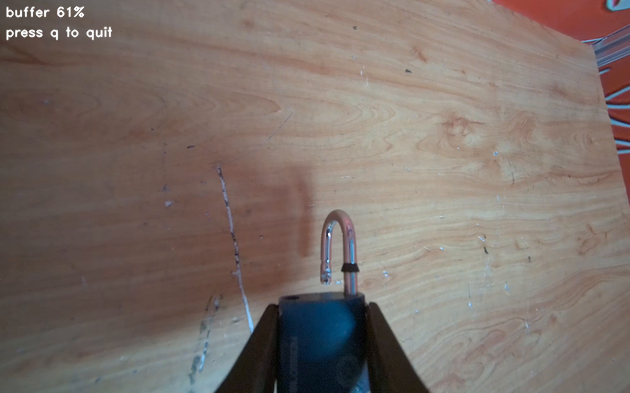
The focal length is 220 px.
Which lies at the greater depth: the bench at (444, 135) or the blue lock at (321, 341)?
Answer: the bench
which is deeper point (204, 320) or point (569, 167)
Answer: point (569, 167)
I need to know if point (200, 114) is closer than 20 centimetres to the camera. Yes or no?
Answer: yes
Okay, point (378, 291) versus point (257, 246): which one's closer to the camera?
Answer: point (257, 246)
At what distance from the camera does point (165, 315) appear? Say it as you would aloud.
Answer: eleven centimetres
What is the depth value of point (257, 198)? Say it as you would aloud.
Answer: thirteen centimetres
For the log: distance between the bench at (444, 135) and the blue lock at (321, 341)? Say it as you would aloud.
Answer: nineteen centimetres
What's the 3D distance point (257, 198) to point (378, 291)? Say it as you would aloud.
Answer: ten centimetres
